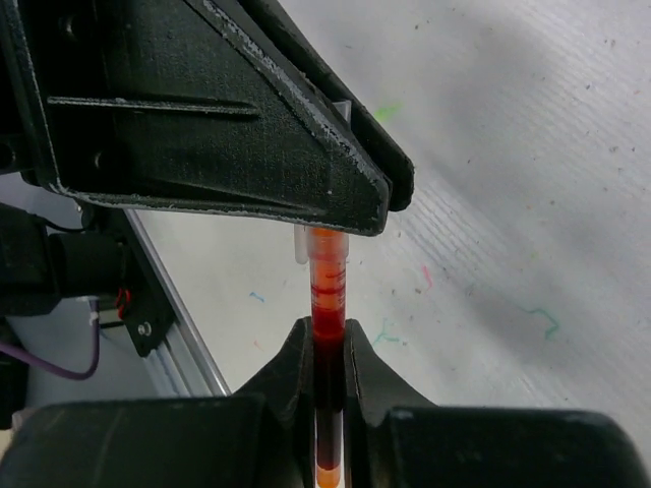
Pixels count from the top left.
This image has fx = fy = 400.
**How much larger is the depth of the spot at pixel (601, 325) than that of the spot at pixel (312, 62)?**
The spot at pixel (601, 325) is farther from the camera than the spot at pixel (312, 62) by 8 centimetres.

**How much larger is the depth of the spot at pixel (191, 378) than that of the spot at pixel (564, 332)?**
The spot at pixel (191, 378) is farther from the camera than the spot at pixel (564, 332) by 18 centimetres.

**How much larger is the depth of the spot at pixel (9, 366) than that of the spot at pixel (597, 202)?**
The spot at pixel (9, 366) is farther from the camera than the spot at pixel (597, 202) by 42 centimetres.

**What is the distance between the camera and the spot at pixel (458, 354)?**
The distance between the lens and the spot at pixel (458, 354) is 21 centimetres.

